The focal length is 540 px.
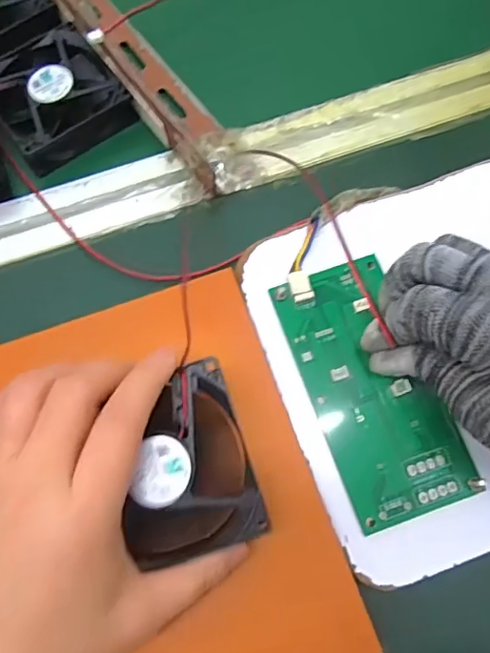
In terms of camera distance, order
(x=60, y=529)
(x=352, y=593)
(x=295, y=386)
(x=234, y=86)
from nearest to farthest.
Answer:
(x=60, y=529)
(x=352, y=593)
(x=295, y=386)
(x=234, y=86)

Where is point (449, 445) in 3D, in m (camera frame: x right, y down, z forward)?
(0.104, 0.060, 0.282)

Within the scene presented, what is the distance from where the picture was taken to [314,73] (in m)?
0.555

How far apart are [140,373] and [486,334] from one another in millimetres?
141

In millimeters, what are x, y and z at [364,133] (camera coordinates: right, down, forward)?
(80, -128, 359)

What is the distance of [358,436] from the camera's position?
28.4cm

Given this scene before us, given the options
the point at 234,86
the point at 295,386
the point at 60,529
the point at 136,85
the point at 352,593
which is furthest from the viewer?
the point at 234,86

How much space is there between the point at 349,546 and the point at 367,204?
0.189 meters

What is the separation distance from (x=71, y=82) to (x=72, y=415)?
0.241 metres

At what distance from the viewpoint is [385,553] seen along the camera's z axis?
0.270 m

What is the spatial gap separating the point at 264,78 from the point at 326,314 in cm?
34.4

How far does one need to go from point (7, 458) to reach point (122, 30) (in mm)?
312

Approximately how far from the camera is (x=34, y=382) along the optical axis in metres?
0.212

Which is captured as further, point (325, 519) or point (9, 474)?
point (325, 519)

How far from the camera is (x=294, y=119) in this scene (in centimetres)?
36.4

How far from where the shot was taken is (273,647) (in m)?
0.240

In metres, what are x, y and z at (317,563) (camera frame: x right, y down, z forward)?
(0.034, 0.110, 0.259)

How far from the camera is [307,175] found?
0.350 m

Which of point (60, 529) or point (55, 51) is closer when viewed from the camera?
point (60, 529)

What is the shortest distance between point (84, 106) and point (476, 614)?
0.394 metres

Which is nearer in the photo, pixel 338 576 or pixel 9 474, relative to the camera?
pixel 9 474

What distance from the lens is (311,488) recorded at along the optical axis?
0.275 m

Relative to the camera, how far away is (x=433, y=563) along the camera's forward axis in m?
0.268
